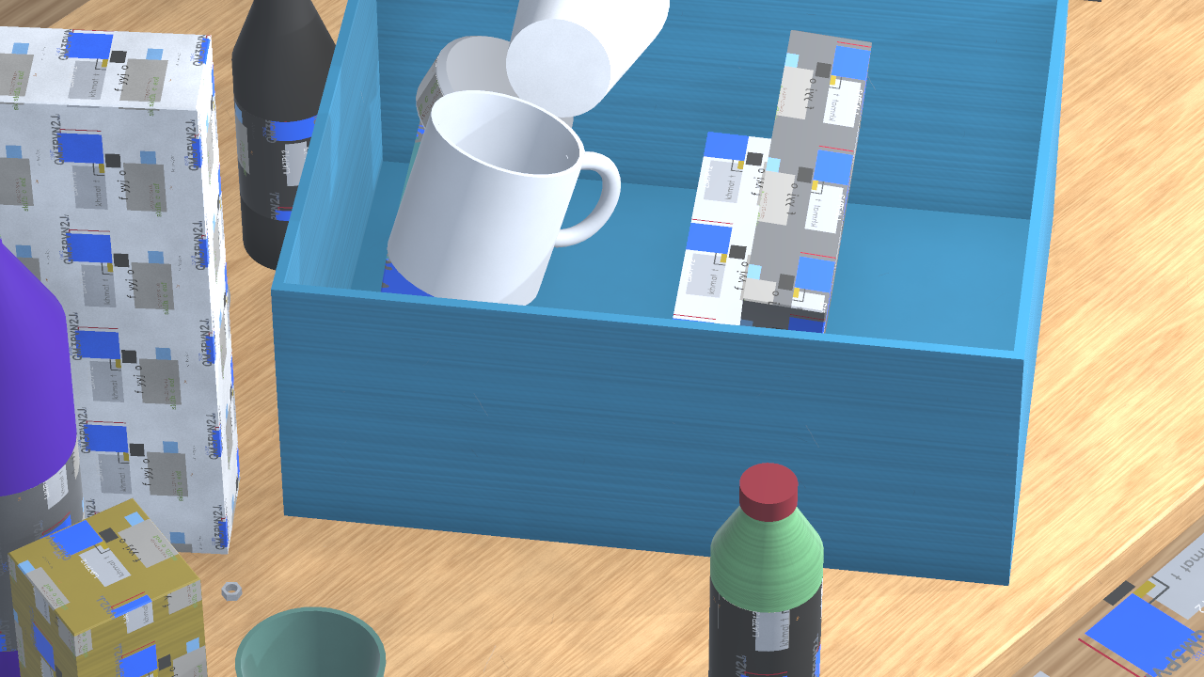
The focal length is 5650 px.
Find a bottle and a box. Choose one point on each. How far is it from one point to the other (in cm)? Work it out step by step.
Bottle: pixel (766, 583), depth: about 291.3 cm
Box: pixel (806, 183), depth: about 304.3 cm
Gap in the image plane: about 21.1 cm
Depth gap = 304.3 - 291.3 = 13.0 cm
Straight-line distance = sqrt(gap in the image plane^2 + depth gap^2) = sqrt(21.1^2 + 13.0^2) = 24.8 cm
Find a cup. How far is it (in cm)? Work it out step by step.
Location: (578, 49)
Edge pixels: (506, 58), (637, 58)
Size in the image = 637 - 506 = 131 px
Physical size: about 7.7 cm
Distance from the camera = focal length * physical size / size in the image = 5650 * 7.7 / 131 = 332.1 cm
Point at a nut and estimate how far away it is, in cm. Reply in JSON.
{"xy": [229, 588], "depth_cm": 307.0}
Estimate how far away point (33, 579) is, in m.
2.896
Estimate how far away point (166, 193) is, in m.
2.910
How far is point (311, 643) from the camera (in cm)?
296.6
